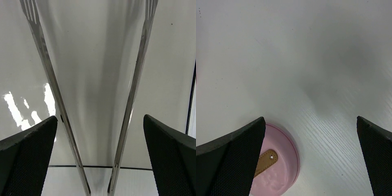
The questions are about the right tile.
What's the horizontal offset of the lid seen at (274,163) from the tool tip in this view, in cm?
left by 4.7
